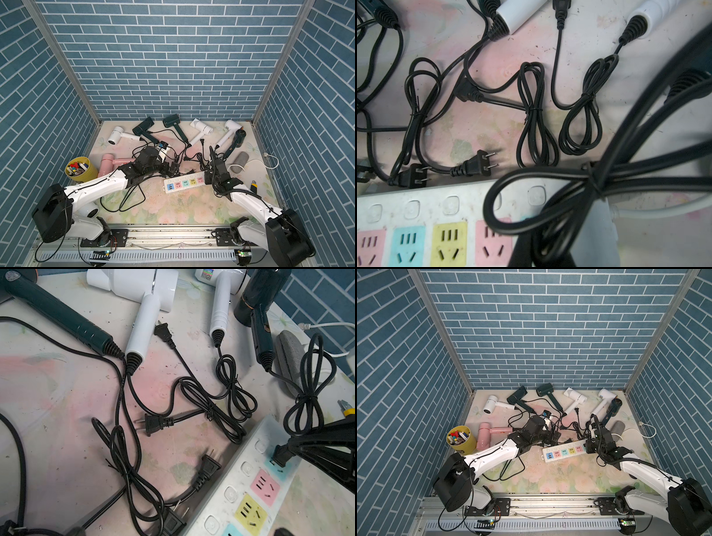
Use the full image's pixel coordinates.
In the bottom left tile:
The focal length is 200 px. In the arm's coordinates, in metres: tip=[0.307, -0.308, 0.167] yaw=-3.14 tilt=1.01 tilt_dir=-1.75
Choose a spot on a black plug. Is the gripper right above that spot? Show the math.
Black plug: pixel (278, 458)
Spot straight below the gripper: (144, 533)
Gap right in the image ≈ 0.167 m
Gap up in the image ≈ 0.082 m
Image right, in the arm's axes = (cos(yaw), sin(yaw)) = (cos(-3.14), sin(-3.14)) = (-1.000, -0.002)
Image up, in the arm's axes = (-sin(yaw), cos(yaw)) = (0.002, -1.000)
Move = gap right * image right + gap up * image up = 0.167 * (-1.000, -0.002) + 0.082 * (0.002, -1.000) = (-0.167, -0.082) m
Target = tip + move = (0.307, -0.308) + (-0.167, -0.082) = (0.140, -0.390) m
Distance to move = sqrt((-0.167)^2 + (-0.082)^2) = 0.186 m
Lined up (within 0.02 m)? 0.186 >= 0.02, so no
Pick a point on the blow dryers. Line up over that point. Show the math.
Blow dryers: pixel (137, 280)
Spot straight below the gripper: (144, 533)
Gap right in the image ≈ -0.048 m
Gap up in the image ≈ 0.351 m
Image right, in the arm's axes = (cos(yaw), sin(yaw)) = (cos(-3.14), sin(-3.14)) = (-1.000, -0.002)
Image up, in the arm's axes = (-sin(yaw), cos(yaw)) = (0.002, -1.000)
Move = gap right * image right + gap up * image up = -0.048 * (-1.000, -0.002) + 0.351 * (0.002, -1.000) = (0.049, -0.351) m
Target = tip + move = (0.307, -0.308) + (0.049, -0.351) = (0.356, -0.659) m
Distance to move = sqrt(0.049^2 + (-0.351)^2) = 0.354 m
Lined up before the move (within 0.02 m)? 0.354 >= 0.02, so no
